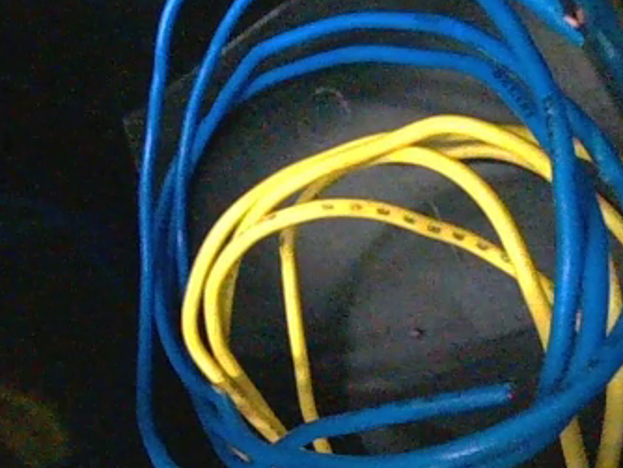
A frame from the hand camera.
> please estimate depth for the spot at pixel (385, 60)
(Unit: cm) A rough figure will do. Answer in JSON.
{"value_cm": 14}
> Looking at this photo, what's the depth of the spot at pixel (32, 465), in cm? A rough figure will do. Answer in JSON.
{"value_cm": 11}
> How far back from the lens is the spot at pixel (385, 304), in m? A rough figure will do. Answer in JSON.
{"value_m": 0.14}
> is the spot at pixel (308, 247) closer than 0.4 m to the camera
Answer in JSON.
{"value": true}
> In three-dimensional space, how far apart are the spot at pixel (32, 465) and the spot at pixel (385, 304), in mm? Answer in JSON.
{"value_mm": 71}
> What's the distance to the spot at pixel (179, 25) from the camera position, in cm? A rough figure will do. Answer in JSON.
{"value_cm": 16}
